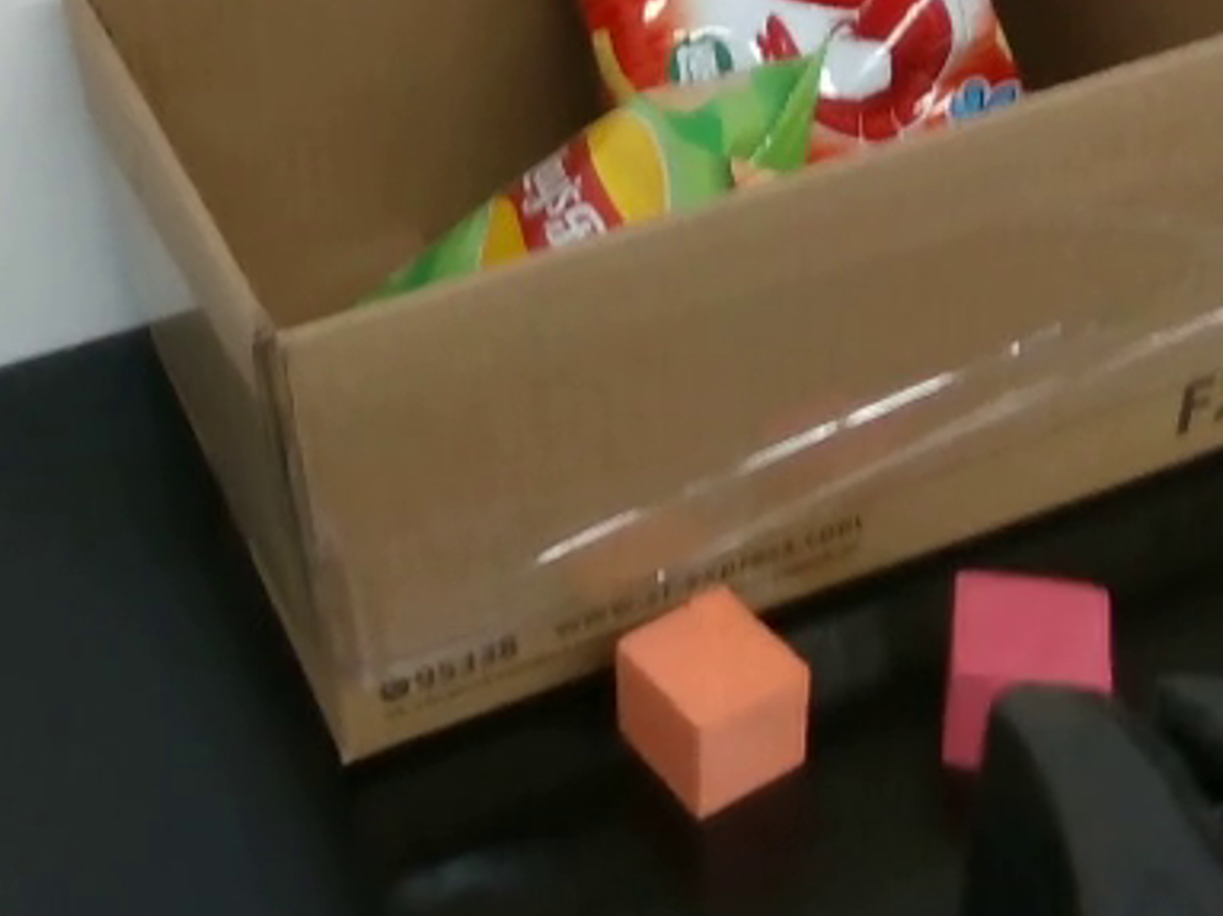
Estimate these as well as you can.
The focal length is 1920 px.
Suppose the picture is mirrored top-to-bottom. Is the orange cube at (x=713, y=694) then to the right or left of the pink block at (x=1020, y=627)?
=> left
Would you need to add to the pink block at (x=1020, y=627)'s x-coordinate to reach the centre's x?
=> no
